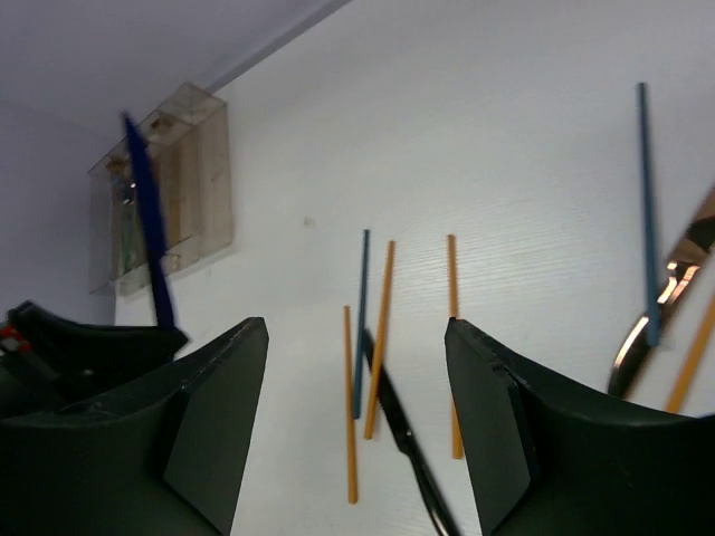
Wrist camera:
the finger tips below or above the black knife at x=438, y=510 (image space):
above
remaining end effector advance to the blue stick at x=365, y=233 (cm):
23.8
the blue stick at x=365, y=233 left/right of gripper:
right
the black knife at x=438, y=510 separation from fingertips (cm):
28.3
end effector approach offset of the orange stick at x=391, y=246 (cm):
21.2
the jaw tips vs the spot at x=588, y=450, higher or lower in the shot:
higher
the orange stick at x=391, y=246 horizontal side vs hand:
right
